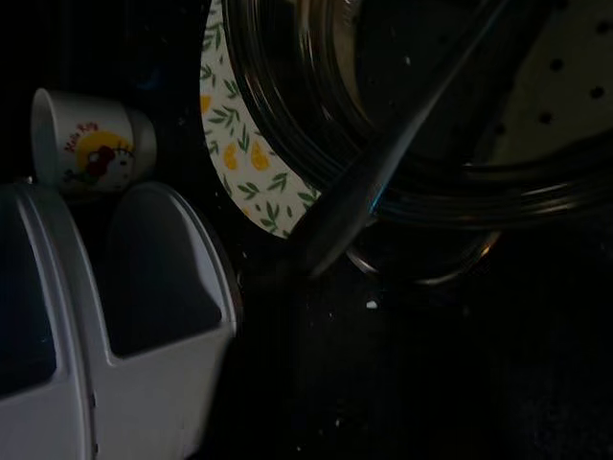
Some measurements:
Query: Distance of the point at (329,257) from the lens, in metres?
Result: 0.114 m
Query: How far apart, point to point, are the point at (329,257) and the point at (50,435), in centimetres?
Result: 17.2 cm
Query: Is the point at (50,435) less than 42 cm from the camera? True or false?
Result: True
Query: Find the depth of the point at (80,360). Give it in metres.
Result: 0.196 m
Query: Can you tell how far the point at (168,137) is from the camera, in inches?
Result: 12.7 in
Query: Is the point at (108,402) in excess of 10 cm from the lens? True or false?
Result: True
